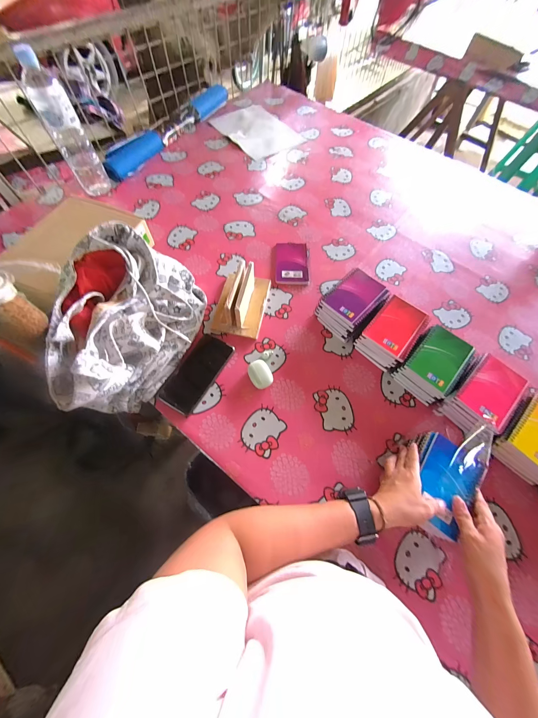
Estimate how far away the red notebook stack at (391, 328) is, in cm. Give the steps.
Edge pixels: (413, 306), (372, 363)
Actual span ~ 15.0 cm
Span in pixels = sqrt((413 - 372)**2 + (363 - 306)**2) = 70 px
Focal length ~ 250 px
Distance = focal length * actual span / span in pixels = 250 * 15.0 / 70 = 53.6 cm
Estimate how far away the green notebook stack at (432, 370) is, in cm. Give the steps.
Edge pixels: (460, 338), (411, 394)
Actual span ~ 15.0 cm
Span in pixels = sqrt((460 - 411)**2 + (394 - 338)**2) = 74 px
Distance = focal length * actual span / span in pixels = 250 * 15.0 / 74 = 50.7 cm
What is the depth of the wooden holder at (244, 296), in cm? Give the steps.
Edge pixels: (252, 261), (232, 335)
Actual span ~ 16.5 cm
Span in pixels = sqrt((252 - 232)**2 + (335 - 261)**2) = 77 px
Distance = focal length * actual span / span in pixels = 250 * 16.5 / 77 = 53.6 cm
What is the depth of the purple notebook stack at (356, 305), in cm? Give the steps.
Edge pixels: (372, 277), (327, 330)
Actual span ~ 15.4 cm
Span in pixels = sqrt((372 - 327)**2 + (330 - 277)**2) = 70 px
Distance = focal length * actual span / span in pixels = 250 * 15.4 / 70 = 55.0 cm
